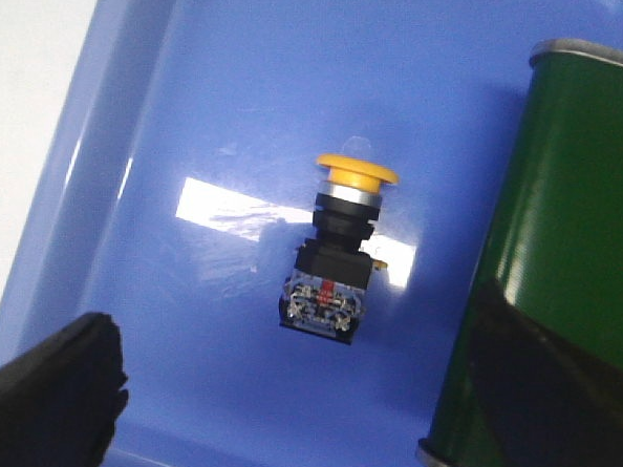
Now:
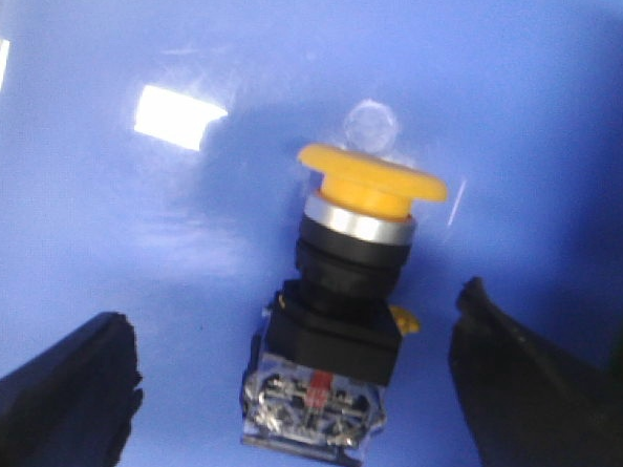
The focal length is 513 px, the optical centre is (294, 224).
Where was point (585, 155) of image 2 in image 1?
[486, 168]
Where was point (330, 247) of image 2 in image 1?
[332, 207]
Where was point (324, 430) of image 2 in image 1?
[329, 318]
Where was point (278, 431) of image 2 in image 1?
[301, 318]
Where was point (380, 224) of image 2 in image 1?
[361, 193]
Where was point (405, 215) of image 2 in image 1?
[375, 191]
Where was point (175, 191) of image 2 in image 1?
[242, 187]
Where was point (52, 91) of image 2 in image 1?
[177, 130]
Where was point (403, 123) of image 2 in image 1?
[377, 148]
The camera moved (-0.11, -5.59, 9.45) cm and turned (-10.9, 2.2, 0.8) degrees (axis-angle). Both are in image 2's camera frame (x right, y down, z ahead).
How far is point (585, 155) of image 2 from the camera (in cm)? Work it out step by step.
In image 1: (486, 168)
Lens distortion: small
With the camera's turn undone = (486, 168) rotated by (10.9, -2.2, -0.8) degrees = (470, 65)
Parallax in x = 470 − 585 = -115 px
Pixels from centre = 470 − 294 = 176 px
Depth = (focal length × move right − pixels from centre × move ahead) ÷ parallax = (513 × (-0.11) − 176 × 9.45) ÷ (-115) = (-56.43 − 1663.2) ÷ (-115) = -1719.63 ÷ (-115) = 15.0 cm
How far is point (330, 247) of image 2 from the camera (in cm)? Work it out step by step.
In image 1: (332, 207)
Lens distortion: small
With the camera's turn undone = (332, 207) rotated by (10.9, -2.2, -0.8) degrees = (312, 107)
Parallax in y = 107 − 247 = -140 px
Pixels from centre = 107 − 224 = -117 px
Depth = (focal length × move down − pixels from centre × move ahead) ÷ parallax = (513 × (-5.59) − (-117) × 9.45) ÷ (-140) = (-2867.67 − (-1105.65)) ÷ (-140) = -1762.02 ÷ (-140) = 12.6 cm
